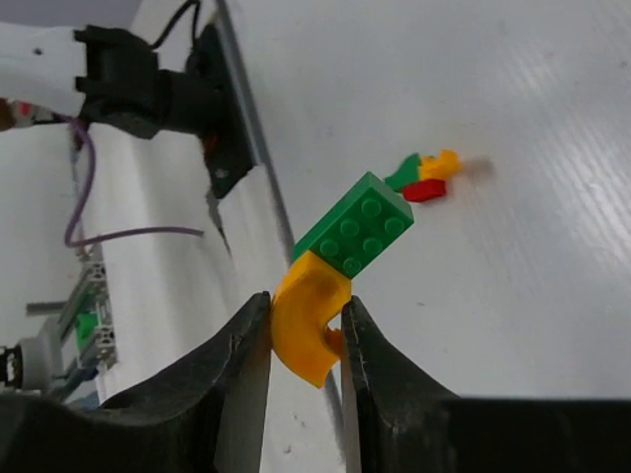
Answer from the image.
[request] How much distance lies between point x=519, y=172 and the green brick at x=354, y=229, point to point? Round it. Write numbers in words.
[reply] nineteen centimetres
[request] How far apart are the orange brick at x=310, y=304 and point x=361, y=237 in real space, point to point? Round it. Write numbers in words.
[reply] two centimetres
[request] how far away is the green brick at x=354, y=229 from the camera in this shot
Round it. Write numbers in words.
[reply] thirteen centimetres
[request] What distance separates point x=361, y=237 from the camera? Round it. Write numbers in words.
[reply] thirteen centimetres
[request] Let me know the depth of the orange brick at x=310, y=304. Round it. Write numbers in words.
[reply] fourteen centimetres
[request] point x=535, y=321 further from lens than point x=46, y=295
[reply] nope
